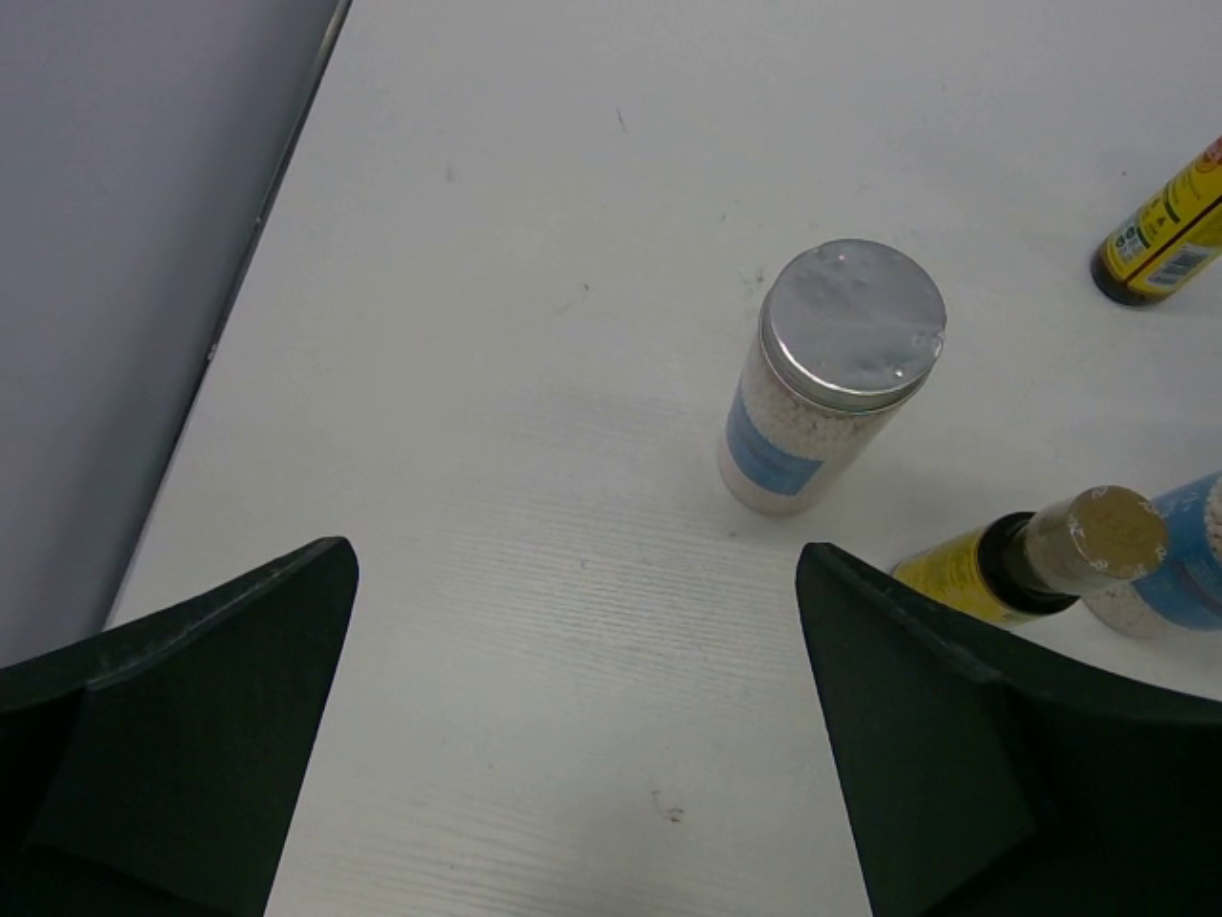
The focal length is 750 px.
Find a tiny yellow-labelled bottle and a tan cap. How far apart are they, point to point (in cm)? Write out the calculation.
Tiny yellow-labelled bottle: pixel (1169, 239), depth ≈ 34.8 cm
Tan cap: pixel (1096, 539), depth ≈ 20.6 cm
Difference across the image ≈ 18.2 cm
Depth difference = 34.8 - 20.6 = 14.2 cm
Total distance = √(difference across the image² + depth difference²) = √(18.2² + 14.2²) = 23.1 cm
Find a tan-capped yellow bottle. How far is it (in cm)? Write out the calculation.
Position in the image: (1020, 568)
Edges: (1014, 514), (1055, 611)
Size in pixels = √((1055 - 1014)² + (611 - 514)²) = 105 px
Actual size ≈ 3.4 cm
Depth = focal length × actual size / size in pixels = 750 × 3.4 / 105 = 24.3 cm
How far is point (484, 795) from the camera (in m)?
0.33
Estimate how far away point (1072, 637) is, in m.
0.34
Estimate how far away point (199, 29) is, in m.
0.42
